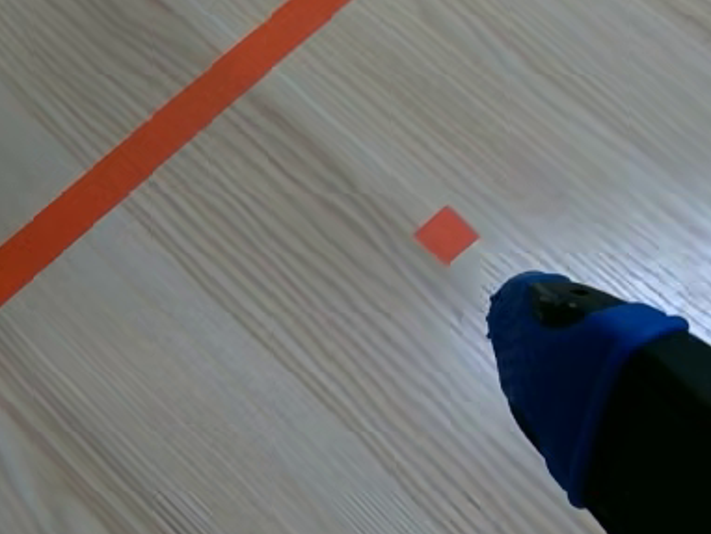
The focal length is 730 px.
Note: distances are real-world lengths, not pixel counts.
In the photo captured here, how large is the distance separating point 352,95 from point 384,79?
17 millimetres

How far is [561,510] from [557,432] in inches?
7.54

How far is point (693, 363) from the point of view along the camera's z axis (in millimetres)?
86

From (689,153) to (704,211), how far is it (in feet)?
0.088

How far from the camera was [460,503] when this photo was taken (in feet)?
0.900

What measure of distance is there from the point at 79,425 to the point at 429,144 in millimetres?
185

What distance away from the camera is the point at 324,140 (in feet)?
1.039

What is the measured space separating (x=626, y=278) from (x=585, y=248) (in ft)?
0.065

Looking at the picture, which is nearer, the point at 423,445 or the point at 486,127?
the point at 423,445

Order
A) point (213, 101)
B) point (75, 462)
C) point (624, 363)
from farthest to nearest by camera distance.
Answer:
1. point (213, 101)
2. point (75, 462)
3. point (624, 363)

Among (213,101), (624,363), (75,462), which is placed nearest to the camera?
(624,363)

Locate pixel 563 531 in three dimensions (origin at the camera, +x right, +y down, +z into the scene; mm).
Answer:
(76, 98, 274)

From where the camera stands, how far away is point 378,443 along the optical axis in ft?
0.915

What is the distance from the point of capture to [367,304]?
0.969 feet

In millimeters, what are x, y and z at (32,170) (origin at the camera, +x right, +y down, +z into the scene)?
(-139, -42, 302)

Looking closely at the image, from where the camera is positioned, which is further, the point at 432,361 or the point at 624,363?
the point at 432,361

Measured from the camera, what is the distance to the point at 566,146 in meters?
0.324

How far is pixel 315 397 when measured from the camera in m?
0.282

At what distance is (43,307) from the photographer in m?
0.284

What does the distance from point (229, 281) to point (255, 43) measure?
0.113 metres

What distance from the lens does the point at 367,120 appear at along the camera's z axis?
321 mm

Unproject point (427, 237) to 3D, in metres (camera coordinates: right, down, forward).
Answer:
(0.029, -0.012, 0.307)

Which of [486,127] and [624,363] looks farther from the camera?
[486,127]
